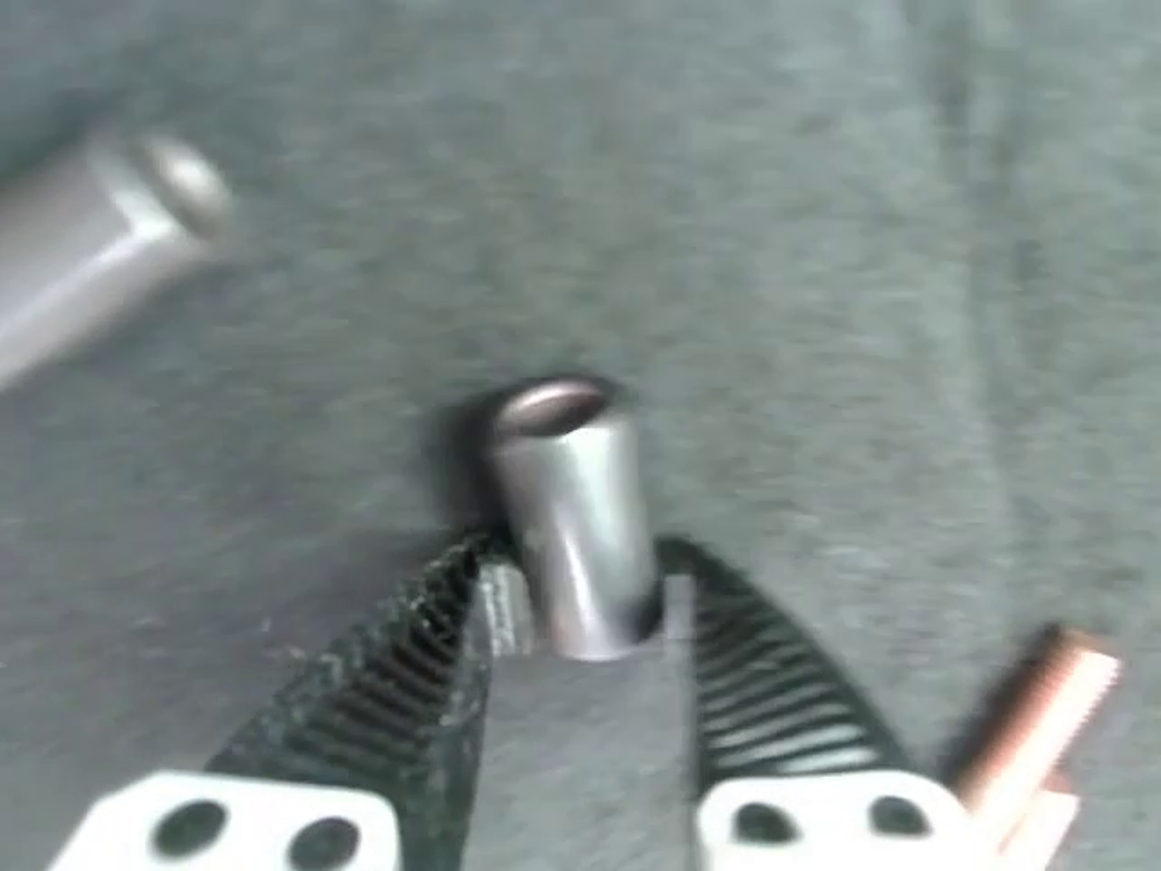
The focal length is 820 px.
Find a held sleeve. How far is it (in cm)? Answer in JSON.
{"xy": [572, 510], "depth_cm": 10.9}
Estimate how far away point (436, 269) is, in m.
0.113
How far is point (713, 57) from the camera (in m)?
0.103
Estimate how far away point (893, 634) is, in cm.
13.9
